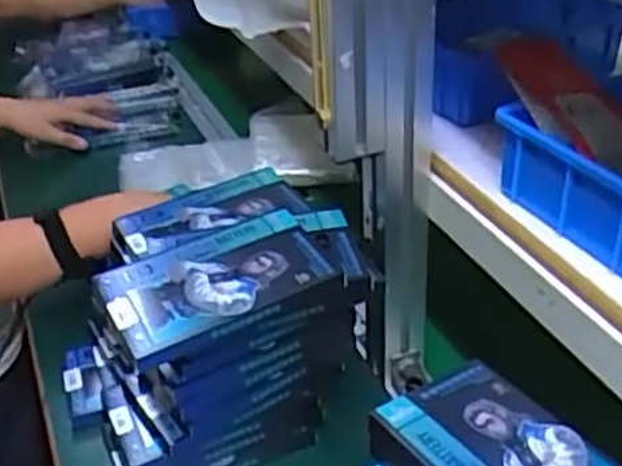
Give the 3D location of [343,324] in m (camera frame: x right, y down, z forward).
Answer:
(0.026, 0.075, 0.693)

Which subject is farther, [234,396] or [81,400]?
[81,400]

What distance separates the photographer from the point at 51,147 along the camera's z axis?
113.0cm

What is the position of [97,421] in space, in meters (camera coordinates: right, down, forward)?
(-0.186, 0.164, 0.719)

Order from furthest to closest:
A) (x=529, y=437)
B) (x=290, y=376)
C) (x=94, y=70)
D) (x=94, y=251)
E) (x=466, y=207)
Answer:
1. (x=94, y=70)
2. (x=94, y=251)
3. (x=290, y=376)
4. (x=466, y=207)
5. (x=529, y=437)

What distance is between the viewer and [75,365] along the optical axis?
77.6cm

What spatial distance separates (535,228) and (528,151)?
52mm

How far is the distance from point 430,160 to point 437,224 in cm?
5.2

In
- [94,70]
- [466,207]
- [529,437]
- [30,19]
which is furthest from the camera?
[30,19]

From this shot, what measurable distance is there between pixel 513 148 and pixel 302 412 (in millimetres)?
283

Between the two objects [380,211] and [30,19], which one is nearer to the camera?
[380,211]

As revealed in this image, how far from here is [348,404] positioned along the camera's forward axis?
2.393ft

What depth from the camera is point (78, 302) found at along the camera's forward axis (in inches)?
32.57

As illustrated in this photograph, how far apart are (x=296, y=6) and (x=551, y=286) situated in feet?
1.480

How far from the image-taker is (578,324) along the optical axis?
542 millimetres

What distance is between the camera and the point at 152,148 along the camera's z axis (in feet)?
3.674

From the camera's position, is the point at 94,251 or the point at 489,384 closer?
the point at 489,384

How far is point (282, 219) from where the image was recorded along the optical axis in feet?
2.192

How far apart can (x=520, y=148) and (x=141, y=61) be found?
780 mm

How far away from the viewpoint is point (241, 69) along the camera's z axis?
4.404 feet

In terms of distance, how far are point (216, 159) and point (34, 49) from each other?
44.9 centimetres

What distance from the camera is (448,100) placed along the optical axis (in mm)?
702

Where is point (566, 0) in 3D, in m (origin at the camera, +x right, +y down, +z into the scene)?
(0.238, -0.218, 0.787)
